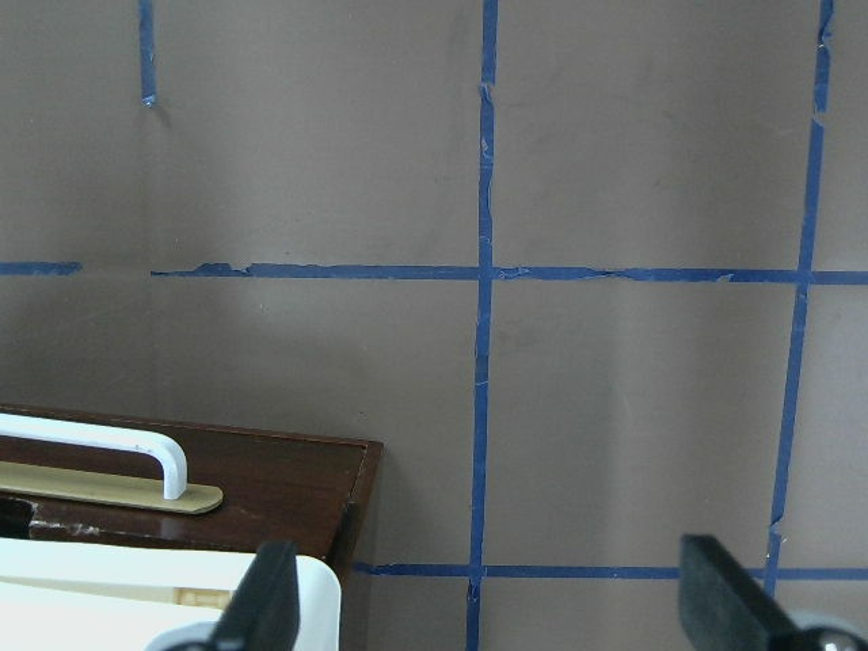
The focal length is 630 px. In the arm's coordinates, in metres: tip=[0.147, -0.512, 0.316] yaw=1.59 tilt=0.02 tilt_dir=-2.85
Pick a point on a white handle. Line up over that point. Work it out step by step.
White handle: pixel (31, 427)
Going straight down, the gripper lands at: (456, 363)
Offset right in the picture ≈ -0.217 m
Offset up in the picture ≈ -0.003 m
Picture right, in the arm's axes = (cos(yaw), sin(yaw)) = (cos(1.59), sin(1.59)) = (-0.019, 1.000)
Picture up, in the arm's axes = (-sin(yaw), cos(yaw)) = (-1.000, -0.019)
Move = offset right * picture right + offset up * picture up = -0.217 * (-0.019, 1.000) + (-0.003) * (-1.000, -0.019) = (0.007, -0.217) m
New position = tip + move = (0.147, -0.512) + (0.007, -0.217) = (0.154, -0.729) m
Distance to move = sqrt(0.007^2 + (-0.217)^2) = 0.217 m
Already lined up (within 0.02 m)? 0.217 >= 0.02, so no
